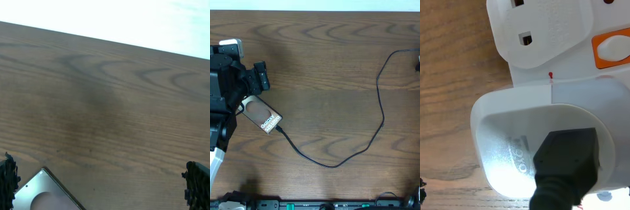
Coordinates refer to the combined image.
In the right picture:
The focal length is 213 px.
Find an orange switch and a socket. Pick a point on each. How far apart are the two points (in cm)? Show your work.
Orange switch: at (616, 48), depth ≈ 9.6 cm
Socket: at (624, 10), depth ≈ 9.4 cm
Offset across the image ≈ 1.7 cm
Depth offset = 9.6 - 9.4 = 0.2 cm
Distance = √(offset across the image² + depth offset²) = √(1.7² + 0.2²) = 1.7 cm
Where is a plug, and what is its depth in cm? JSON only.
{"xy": [570, 121], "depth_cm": 7.5}
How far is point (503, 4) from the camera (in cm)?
10.3
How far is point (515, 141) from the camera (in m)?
0.09
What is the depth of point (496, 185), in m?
0.10
